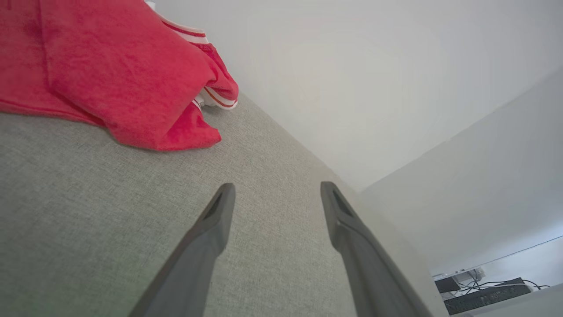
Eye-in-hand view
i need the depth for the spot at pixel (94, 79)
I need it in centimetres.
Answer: About 14.3 centimetres.
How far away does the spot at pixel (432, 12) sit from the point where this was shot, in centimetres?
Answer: About 47.3 centimetres.
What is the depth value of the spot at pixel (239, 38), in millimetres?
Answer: About 532 millimetres.
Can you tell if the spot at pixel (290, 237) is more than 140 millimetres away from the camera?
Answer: Yes.
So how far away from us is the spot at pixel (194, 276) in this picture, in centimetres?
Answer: About 6.4 centimetres.
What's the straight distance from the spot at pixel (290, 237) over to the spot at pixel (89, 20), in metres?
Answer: About 0.250 metres.
